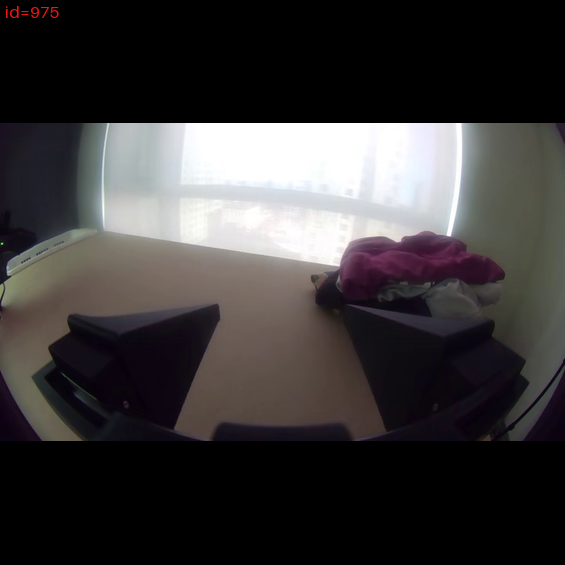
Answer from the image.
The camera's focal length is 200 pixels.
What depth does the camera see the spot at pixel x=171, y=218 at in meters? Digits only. 0.832
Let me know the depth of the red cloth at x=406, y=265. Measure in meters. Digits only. 0.244
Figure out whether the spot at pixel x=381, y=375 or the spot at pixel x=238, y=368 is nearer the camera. spot at pixel x=381, y=375
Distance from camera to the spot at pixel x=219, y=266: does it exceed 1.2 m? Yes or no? no
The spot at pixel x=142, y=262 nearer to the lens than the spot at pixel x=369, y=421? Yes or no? no
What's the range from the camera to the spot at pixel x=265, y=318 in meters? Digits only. 0.313
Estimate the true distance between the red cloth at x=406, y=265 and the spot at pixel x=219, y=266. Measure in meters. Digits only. 0.400
